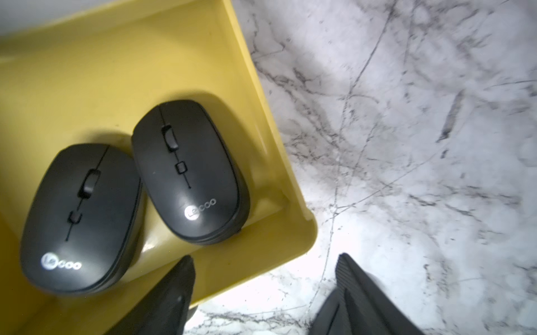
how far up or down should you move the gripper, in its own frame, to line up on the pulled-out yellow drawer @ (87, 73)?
8.2 cm up.
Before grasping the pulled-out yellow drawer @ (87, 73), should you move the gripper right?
No.
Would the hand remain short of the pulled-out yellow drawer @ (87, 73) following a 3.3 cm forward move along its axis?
Yes.
